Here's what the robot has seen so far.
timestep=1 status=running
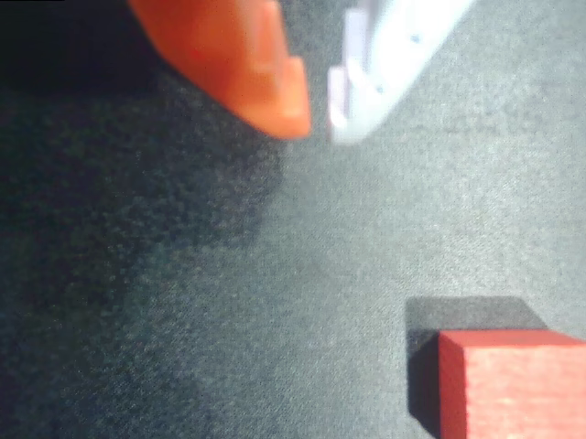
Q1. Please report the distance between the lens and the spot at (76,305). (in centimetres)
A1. 13.5 centimetres.

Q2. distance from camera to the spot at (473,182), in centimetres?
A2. 13.9 centimetres.

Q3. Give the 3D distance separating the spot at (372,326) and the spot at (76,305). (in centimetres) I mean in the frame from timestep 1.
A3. 6.8 centimetres.

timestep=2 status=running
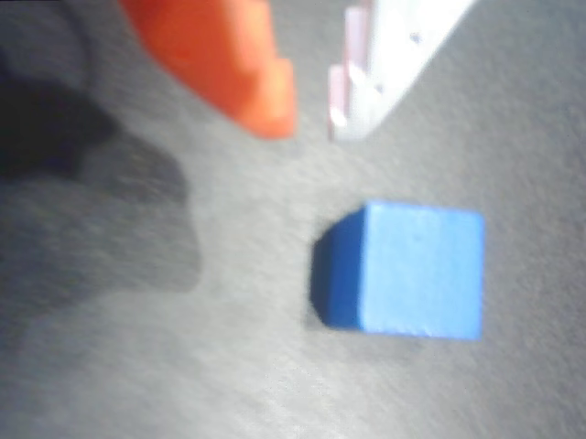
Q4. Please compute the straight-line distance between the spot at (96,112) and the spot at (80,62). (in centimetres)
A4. 1.2 centimetres.

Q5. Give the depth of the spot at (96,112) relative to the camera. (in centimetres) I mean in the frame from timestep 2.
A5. 12.9 centimetres.

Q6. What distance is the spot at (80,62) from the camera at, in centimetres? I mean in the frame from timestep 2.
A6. 12.8 centimetres.

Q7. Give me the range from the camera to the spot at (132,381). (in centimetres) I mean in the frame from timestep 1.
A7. 13.3 centimetres.

